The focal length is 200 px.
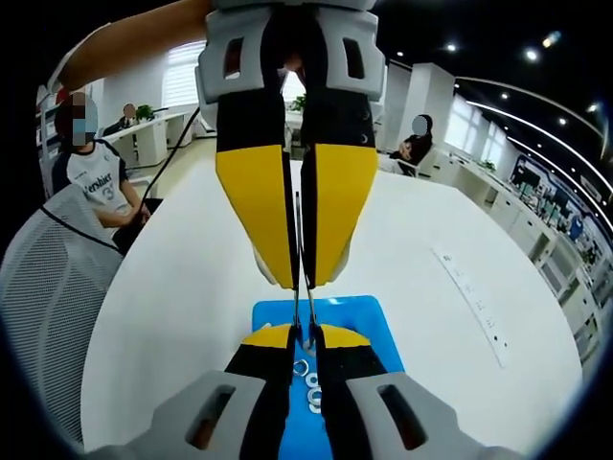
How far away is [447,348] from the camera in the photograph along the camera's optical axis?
0.191m

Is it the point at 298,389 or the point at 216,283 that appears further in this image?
the point at 216,283

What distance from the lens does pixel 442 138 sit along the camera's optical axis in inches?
133.18

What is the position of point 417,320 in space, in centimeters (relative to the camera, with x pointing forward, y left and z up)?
(22.9, -14.6, -11.6)

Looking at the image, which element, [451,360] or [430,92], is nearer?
[451,360]

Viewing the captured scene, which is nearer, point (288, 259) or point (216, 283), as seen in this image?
point (288, 259)

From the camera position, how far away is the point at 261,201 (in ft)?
0.185

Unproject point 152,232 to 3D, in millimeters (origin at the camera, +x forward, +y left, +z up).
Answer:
(284, 279, 4)

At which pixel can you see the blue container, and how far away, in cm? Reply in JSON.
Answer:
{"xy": [354, 310], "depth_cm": 19.6}

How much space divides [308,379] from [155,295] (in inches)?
8.20

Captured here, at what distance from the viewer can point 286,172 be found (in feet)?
0.193

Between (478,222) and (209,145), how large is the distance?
14.069 ft

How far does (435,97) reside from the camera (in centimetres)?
275.9

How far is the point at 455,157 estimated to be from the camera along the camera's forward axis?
2.426 meters

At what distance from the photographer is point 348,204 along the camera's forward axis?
0.061m

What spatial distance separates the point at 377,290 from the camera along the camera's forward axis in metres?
0.266

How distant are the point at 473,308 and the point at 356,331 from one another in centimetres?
23.5

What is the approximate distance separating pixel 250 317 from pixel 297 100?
10.634 ft
